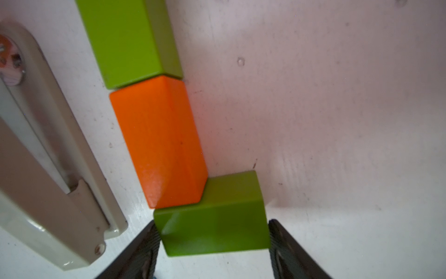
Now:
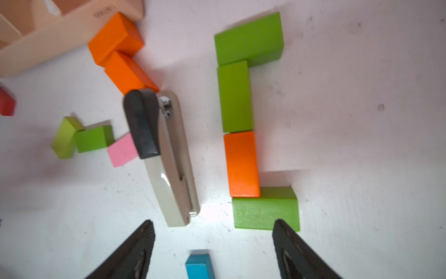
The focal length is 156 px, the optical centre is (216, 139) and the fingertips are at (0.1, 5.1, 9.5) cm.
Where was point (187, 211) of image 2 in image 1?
[98, 236]
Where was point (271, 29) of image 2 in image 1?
out of view
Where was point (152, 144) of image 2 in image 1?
out of view
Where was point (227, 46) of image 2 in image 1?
out of view
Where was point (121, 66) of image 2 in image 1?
out of view
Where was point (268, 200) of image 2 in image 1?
[215, 206]
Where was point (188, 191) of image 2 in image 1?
[96, 201]
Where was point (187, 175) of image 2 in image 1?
[88, 177]
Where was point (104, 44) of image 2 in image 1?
out of view
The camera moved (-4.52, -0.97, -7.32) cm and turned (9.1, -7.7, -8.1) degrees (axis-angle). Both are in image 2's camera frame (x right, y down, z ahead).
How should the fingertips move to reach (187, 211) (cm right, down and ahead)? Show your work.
Match in image 1: (98, 236)
Lens distortion: small
Without the rotation = (98, 236) rotated by (-9.1, 7.7, 8.1) degrees = (104, 245)
Disparity in x = 104 − 187 = -83 px
Pixels from centre = 104 − 216 = -112 px
Depth = (focal length × move right − pixels from centre × move ahead) / disparity = (156 × (-4.52) − (-112) × (-7.32)) / (-83) = (-705.12 − 819.84) / (-83) = -1524.96 / (-83) = 18.4 cm
Right of the camera ≈ -3.4 cm
Down from the camera ≈ 7.9 cm
From the fingertips = (right, down, depth) − fingertips = (-3.4, 7.9, 18.4) − (0.1, 5.1, 9.5) = (-3.5, 2.8, 8.9) cm
Between the fingers? no
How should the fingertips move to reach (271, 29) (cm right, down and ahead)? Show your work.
Match in image 1: out of view, so can't triangulate
Estimated depth ≈ 13.8 cm
Right of the camera ≈ 4.9 cm
Down from the camera ≈ -9.0 cm
From the fingertips = (right, down, depth) − fingertips = (4.9, -9.0, 13.8) − (0.1, 5.1, 9.5) = (4.8, -14.1, 4.3) cm
Between the fingers? no
